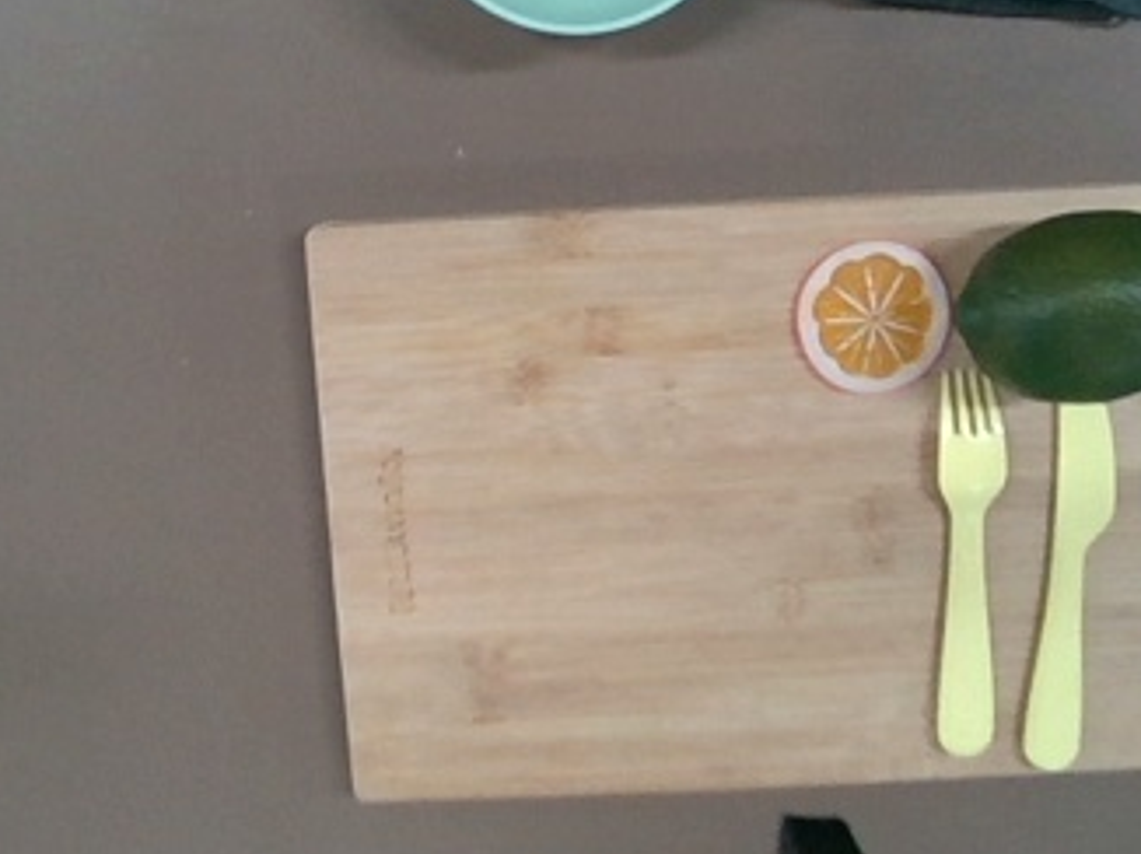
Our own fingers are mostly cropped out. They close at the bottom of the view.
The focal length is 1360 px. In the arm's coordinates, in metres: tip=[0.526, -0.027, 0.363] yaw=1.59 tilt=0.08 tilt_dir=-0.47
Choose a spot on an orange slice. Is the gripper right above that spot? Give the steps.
Orange slice: pixel (873, 313)
Going straight down, the gripper lands at: (478, 338)
Offset right in the image ≈ 0.146 m
Offset up in the image ≈ 0.008 m
Image right, in the arm's axes = (cos(yaw), sin(yaw)) = (cos(1.59), sin(1.59)) = (-0.019, 1.000)
Image up, in the arm's axes = (-sin(yaw), cos(yaw)) = (-1.000, -0.019)
Move = offset right * image right + offset up * image up = 0.146 * (-0.019, 1.000) + 0.008 * (-1.000, -0.019) = (-0.011, 0.146) m
New position = tip + move = (0.526, -0.027) + (-0.011, 0.146) = (0.515, 0.119) m
Distance to move = sqrt((-0.011)^2 + 0.146^2) = 0.146 m
Lined up (within 0.02 m)? 0.146 >= 0.02, so no
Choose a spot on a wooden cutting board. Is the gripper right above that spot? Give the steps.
Wooden cutting board: pixel (638, 558)
Going straight down, the gripper lands at: (478, 338)
Offset right in the image ≈ 0.061 m
Offset up in the image ≈ -0.089 m
Image right, in the arm's axes = (cos(yaw), sin(yaw)) = (cos(1.59), sin(1.59)) = (-0.019, 1.000)
Image up, in the arm's axes = (-sin(yaw), cos(yaw)) = (-1.000, -0.019)
Move = offset right * image right + offset up * image up = 0.061 * (-0.019, 1.000) + (-0.089) * (-1.000, -0.019) = (0.088, 0.063) m
New position = tip + move = (0.526, -0.027) + (0.088, 0.063) = (0.614, 0.036) m
Distance to move = sqrt(0.088^2 + 0.063^2) = 0.108 m
Lined up (within 0.02 m)? 0.108 >= 0.02, so no
